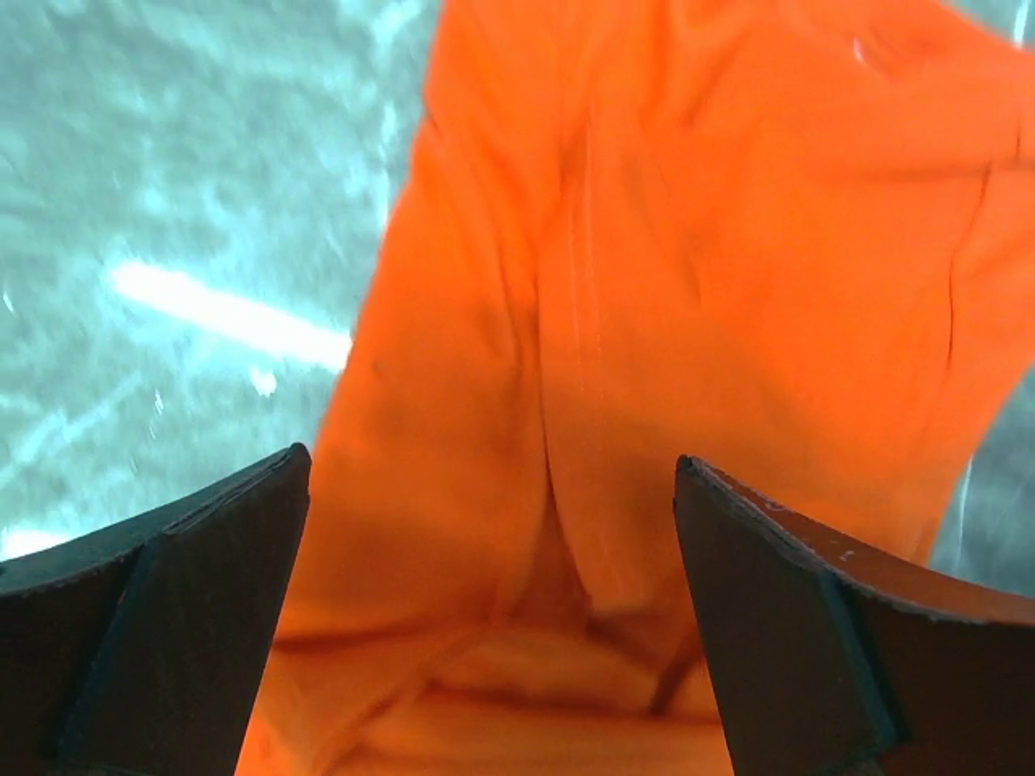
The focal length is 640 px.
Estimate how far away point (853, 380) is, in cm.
21.3
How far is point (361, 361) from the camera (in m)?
0.187
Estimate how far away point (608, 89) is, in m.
0.198
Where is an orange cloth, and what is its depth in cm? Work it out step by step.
Position in the image: (720, 230)
Endpoints: (338, 388), (1011, 388)
Size in pixels = 1011 - 338 = 673 px
Actual size ≈ 22.5 cm
Distance = focal length * actual size / size in pixels = 640 * 22.5 / 673 = 21.4 cm
